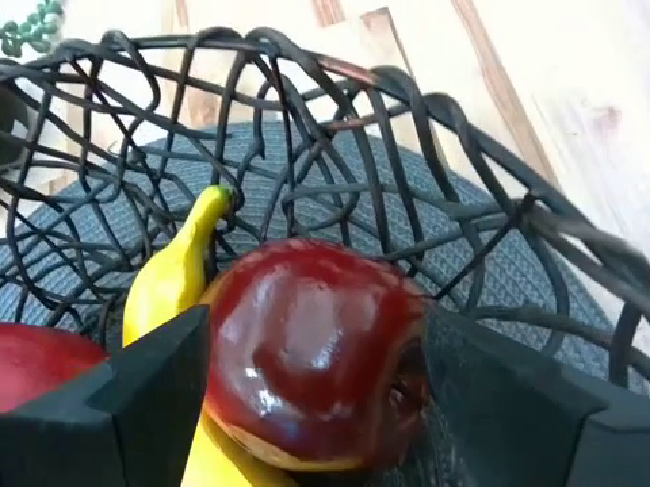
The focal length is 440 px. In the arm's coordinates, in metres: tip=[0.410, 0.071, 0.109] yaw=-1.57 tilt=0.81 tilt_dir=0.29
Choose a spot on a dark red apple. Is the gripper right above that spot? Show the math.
Dark red apple: at (316, 355)
Spot straight below the gripper: (328, 334)
Error right in the picture ≈ -0.004 m
Error up in the picture ≈ -0.005 m
Picture right, in the arm's axes = (cos(yaw), sin(yaw)) = (cos(-1.57), sin(-1.57)) = (0.001, -1.000)
Picture up, in the arm's axes = (-sin(yaw), cos(yaw)) = (1.000, 0.001)
Move = error right · picture right + error up · picture up = -0.004 · (0.001, -1.000) + (-0.005) · (1.000, 0.001) = (-0.005, 0.004) m
New position = tip + move = (0.410, 0.071) + (-0.005, 0.004) = (0.405, 0.075) m
Length of the move = √((-0.005)² + 0.004²) = 0.006 m
Lined up (within 0.02 m)? 0.006 < 0.02, so yes
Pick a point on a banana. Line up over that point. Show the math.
Banana: at (172, 276)
Spot straight below the gripper: (328, 334)
Error right in the picture ≈ -0.053 m
Error up in the picture ≈ 0.024 m
Picture right, in the arm's axes = (cos(yaw), sin(yaw)) = (cos(-1.57), sin(-1.57)) = (0.001, -1.000)
Picture up, in the arm's axes = (-sin(yaw), cos(yaw)) = (1.000, 0.001)
Move = error right · picture right + error up · picture up = -0.053 · (0.001, -1.000) + 0.024 · (1.000, 0.001) = (0.024, 0.053) m
New position = tip + move = (0.410, 0.071) + (0.024, 0.053) = (0.434, 0.124) m
Length of the move = √(0.024² + 0.053²) = 0.058 m
Lined up already (within 0.02 m)? 0.058 ≥ 0.02, so no
